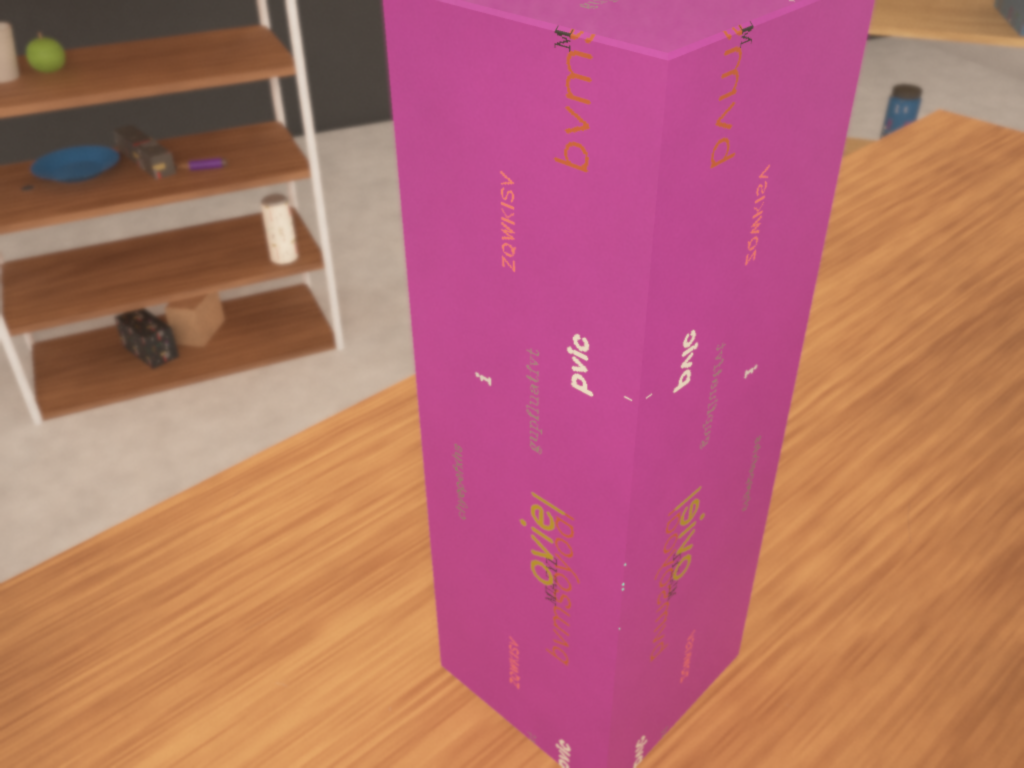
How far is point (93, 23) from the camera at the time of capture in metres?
2.597

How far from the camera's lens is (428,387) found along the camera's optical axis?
0.756 feet

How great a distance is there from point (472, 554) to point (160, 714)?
116 mm

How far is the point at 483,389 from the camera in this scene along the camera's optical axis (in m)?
0.214

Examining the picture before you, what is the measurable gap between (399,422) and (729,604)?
175mm

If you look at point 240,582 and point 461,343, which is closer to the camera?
point 461,343

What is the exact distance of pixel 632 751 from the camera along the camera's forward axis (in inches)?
10.36

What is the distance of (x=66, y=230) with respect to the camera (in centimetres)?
250.1

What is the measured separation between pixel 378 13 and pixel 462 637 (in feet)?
9.577

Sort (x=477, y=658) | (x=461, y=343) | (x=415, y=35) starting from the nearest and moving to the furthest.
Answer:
(x=415, y=35) < (x=461, y=343) < (x=477, y=658)

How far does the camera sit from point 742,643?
12.06 inches

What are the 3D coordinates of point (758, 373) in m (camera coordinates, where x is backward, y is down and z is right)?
(-0.217, -0.002, 0.057)

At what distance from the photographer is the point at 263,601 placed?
0.323 metres

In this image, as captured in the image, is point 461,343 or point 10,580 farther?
point 10,580

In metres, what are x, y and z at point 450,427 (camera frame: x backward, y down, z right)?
(-0.232, 0.011, -0.015)

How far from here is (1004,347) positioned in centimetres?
44.1

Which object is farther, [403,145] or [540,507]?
[540,507]

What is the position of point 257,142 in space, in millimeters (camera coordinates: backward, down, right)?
(-1907, -488, -514)

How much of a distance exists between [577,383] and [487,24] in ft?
0.229

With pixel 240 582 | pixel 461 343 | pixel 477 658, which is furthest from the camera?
pixel 240 582

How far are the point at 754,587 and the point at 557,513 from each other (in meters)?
0.138

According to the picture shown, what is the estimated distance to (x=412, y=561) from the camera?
0.337m

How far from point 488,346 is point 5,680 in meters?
0.207
